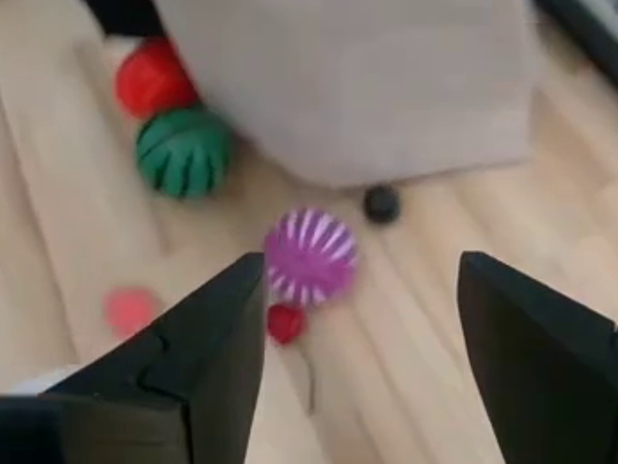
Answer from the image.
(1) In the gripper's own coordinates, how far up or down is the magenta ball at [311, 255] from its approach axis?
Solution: Down by 0.100 metres
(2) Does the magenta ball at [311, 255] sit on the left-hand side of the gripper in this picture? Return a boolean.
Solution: True
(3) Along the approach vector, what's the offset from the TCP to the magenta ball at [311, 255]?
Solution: Roughly 0.194 metres
